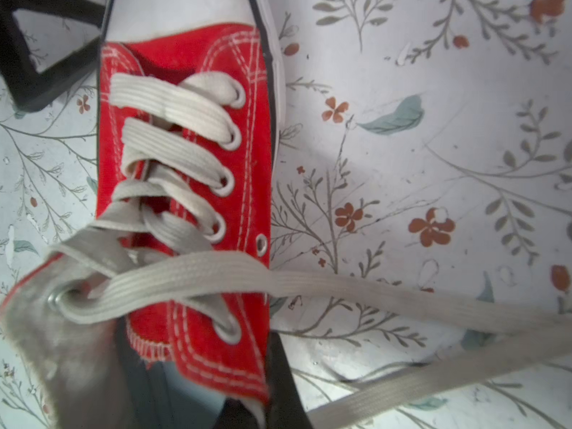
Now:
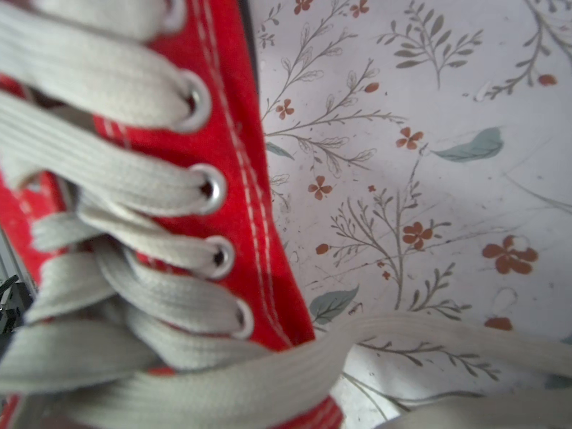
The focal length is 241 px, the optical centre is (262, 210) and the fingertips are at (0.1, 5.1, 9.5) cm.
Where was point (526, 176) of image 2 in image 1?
[444, 146]
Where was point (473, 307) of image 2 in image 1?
[402, 283]
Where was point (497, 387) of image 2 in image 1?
[423, 353]
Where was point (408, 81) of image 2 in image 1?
[330, 42]
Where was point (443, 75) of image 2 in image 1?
[364, 35]
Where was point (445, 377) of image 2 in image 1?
[381, 352]
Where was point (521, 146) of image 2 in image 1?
[440, 114]
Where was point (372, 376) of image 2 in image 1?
[316, 365]
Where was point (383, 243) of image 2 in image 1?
[317, 229]
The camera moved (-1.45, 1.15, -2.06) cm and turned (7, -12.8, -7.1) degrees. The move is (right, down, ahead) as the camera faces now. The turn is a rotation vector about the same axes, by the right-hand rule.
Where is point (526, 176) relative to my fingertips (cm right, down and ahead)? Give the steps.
In image 1: (444, 146)
Lens distortion: small
With the camera's turn undone = (444, 146) rotated by (-7, 12.8, 7.1) degrees = (549, 197)
Shift in x = 549 - 526 = 23 px
Pixels from centre = 549 - 262 = 287 px
Depth = (focal length * move right - pixels from centre * move ahead) / shift = (241 * (-1.45) - 287 * (-2.06)) / 23 = (-349.45 - (-591.22)) / 23 = 241.77 / 23 = 10.5 cm
Right of the camera = (x - centre x) * depth / focal length = (526 - 262) * 10.5 / 241 = 11.5 cm
Down from the camera = (y - centre y) * depth / focal length = (176 - 210) * 10.5 / 241 = -1.5 cm
Offset = (right, down, depth) - fingertips = (11.5, -1.5, 10.5) - (0.1, 5.1, 9.5) = (11.4, -6.6, 1.0) cm
Between the fingers? no
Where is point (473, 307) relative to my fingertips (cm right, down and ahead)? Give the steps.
In image 1: (402, 283)
Lens distortion: small
With the camera's turn undone = (402, 283) rotated by (-7, 12.8, 7.1) degrees = (482, 359)
Shift in y = 359 - 307 = 52 px
Pixels from centre = 359 - 210 = 149 px
Depth = (focal length * move down - pixels from centre * move ahead) / shift = (241 * 1.15 - 149 * (-2.06)) / 52 = (277.15 - (-306.94)) / 52 = 584.09 / 52 = 11.2 cm
Right of the camera ~ 9.8 cm
Down from the camera ~ 4.2 cm
Offset = (right, down, depth) - fingertips = (9.8, 4.2, 11.2) - (0.1, 5.1, 9.5) = (9.7, -0.9, 1.7) cm
Between the fingers? no
